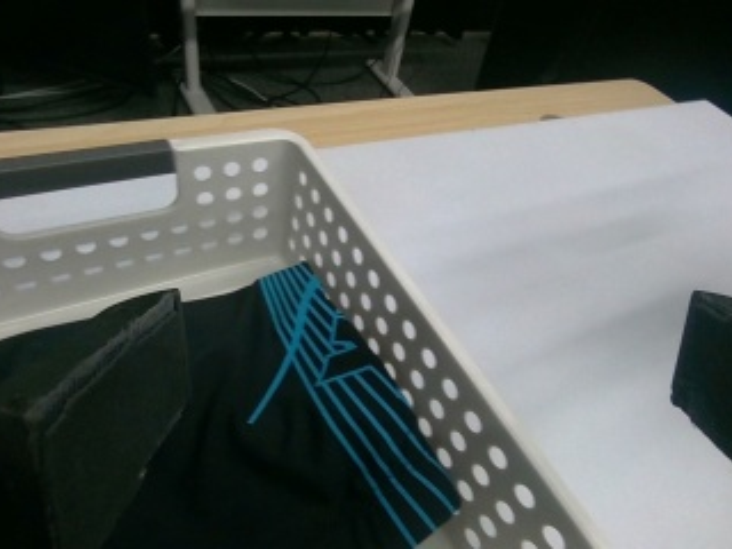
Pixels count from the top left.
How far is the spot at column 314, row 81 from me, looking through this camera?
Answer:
1.831 m
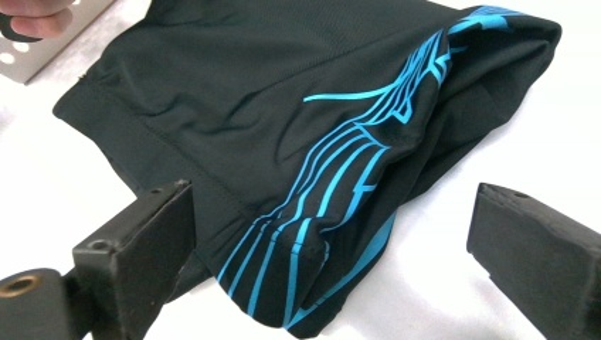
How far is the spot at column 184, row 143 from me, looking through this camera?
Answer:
0.150 m
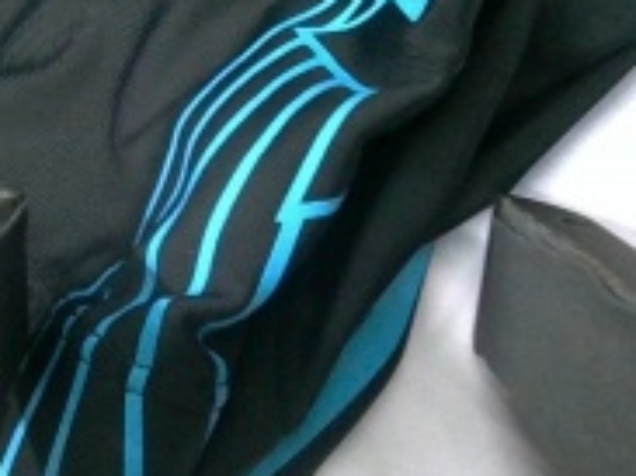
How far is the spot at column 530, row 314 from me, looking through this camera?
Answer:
0.085 m
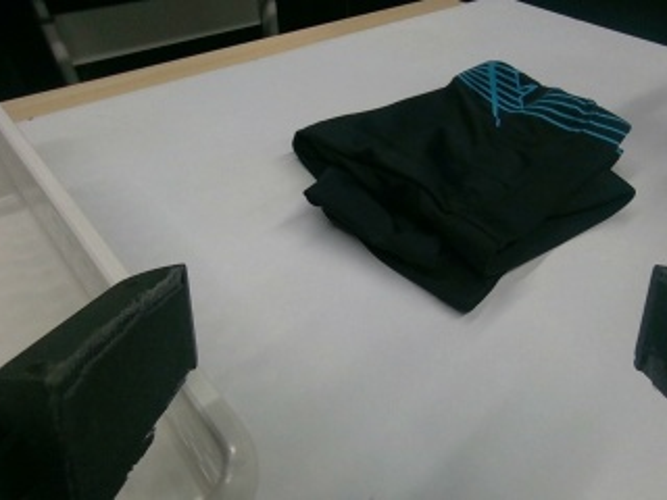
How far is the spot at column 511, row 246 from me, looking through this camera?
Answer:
0.226 m
